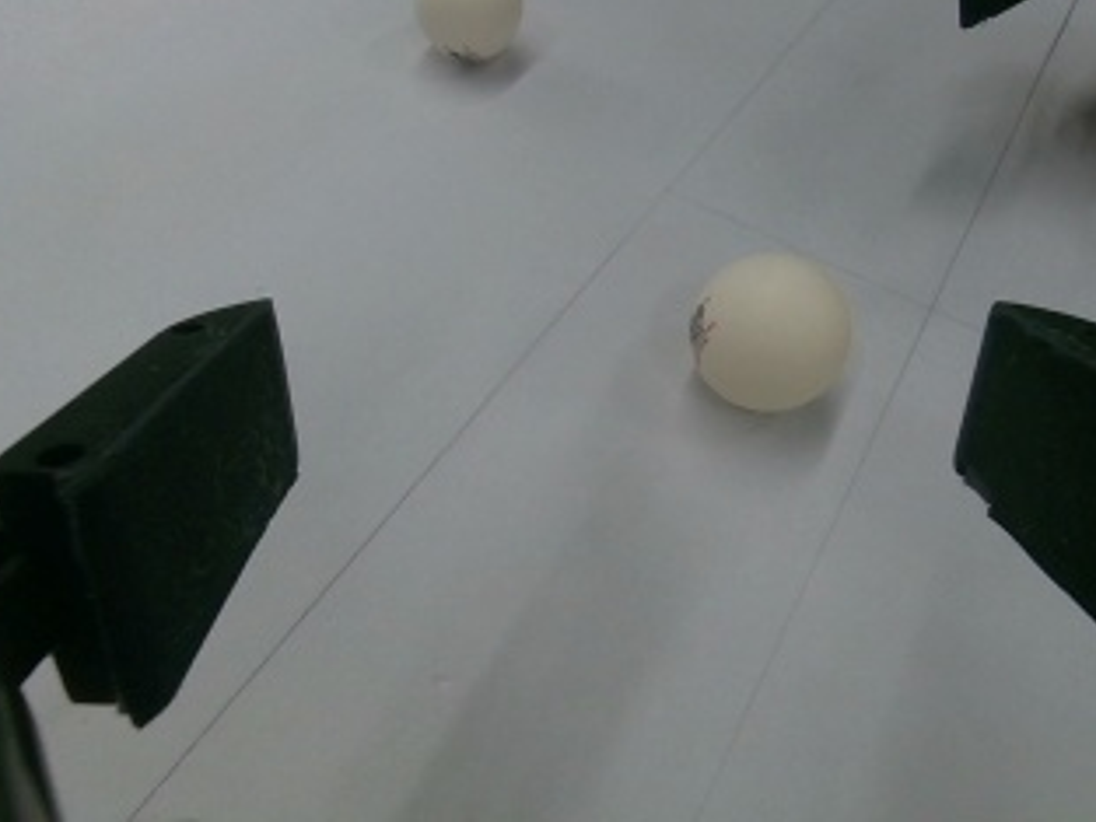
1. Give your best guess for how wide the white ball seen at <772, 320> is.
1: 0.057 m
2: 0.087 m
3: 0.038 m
3
